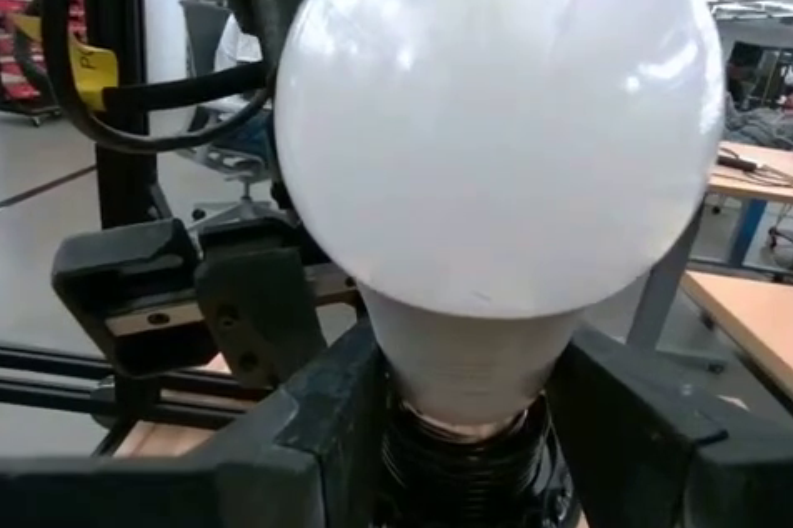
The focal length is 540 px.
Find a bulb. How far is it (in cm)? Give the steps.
Position in the image: (500, 105)
Opposite edges: (290, 190), (703, 190)
Apparent size = 703 - 290 = 413 px
True size ≈ 5.0 cm
Depth = focal length × true size / apparent size = 540 × 5.0 / 413 = 6.5 cm
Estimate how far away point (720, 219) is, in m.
3.399
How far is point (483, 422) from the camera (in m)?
0.092
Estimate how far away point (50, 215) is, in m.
2.671
